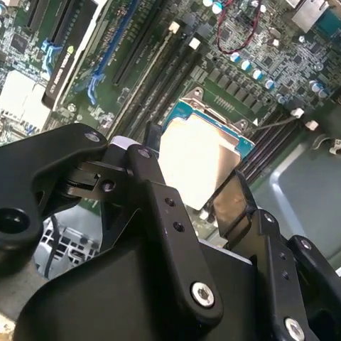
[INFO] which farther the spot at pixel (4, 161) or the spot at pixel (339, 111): The spot at pixel (339, 111)
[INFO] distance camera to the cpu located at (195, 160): 14.2 cm
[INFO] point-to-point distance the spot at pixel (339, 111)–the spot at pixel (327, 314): 22.4 cm
